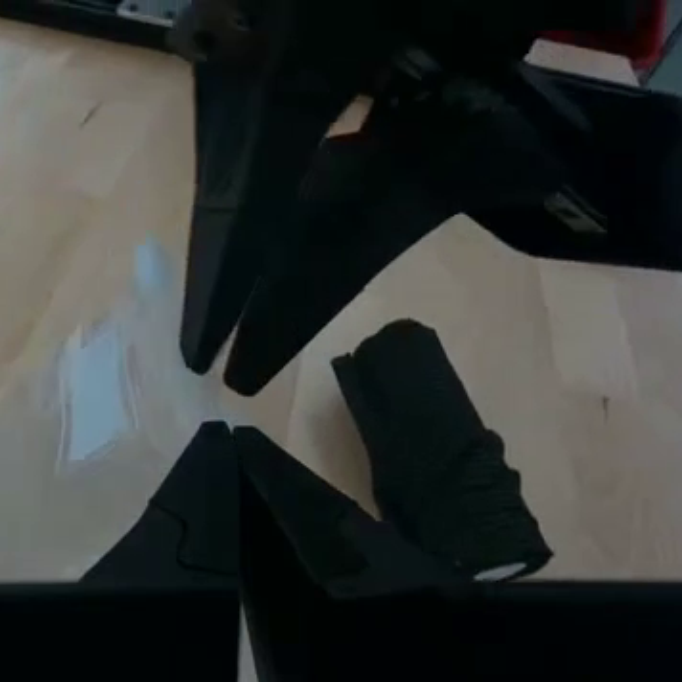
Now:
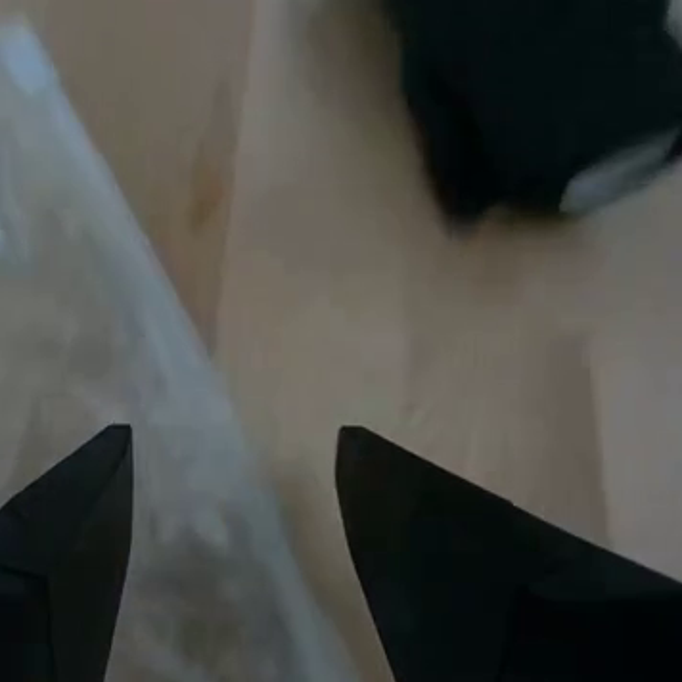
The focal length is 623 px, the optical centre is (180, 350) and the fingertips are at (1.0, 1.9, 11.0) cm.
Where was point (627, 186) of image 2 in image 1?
[504, 578]
